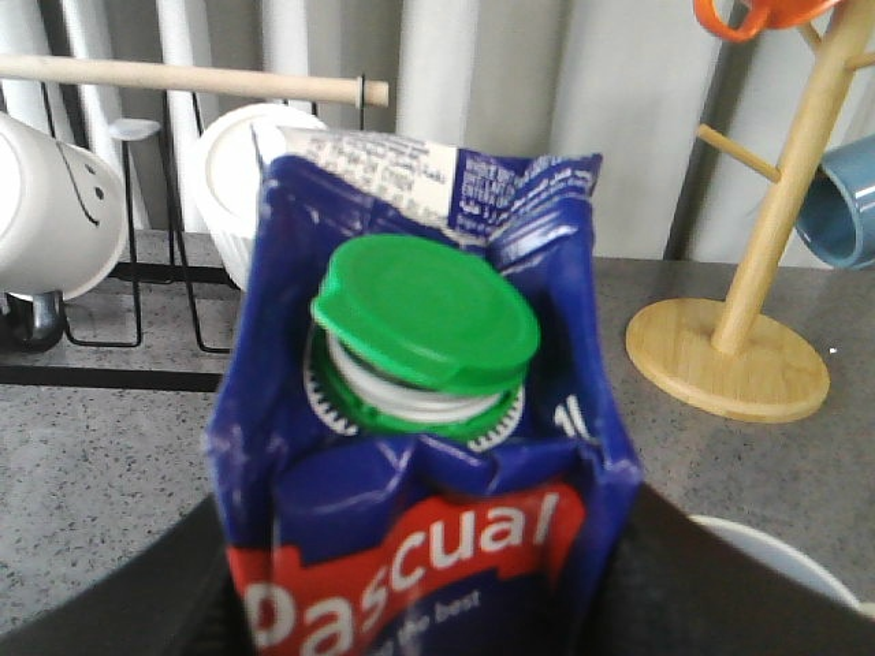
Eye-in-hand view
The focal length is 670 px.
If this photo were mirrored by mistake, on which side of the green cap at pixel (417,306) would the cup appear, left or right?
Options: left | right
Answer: left
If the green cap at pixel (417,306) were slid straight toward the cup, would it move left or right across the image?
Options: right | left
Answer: right
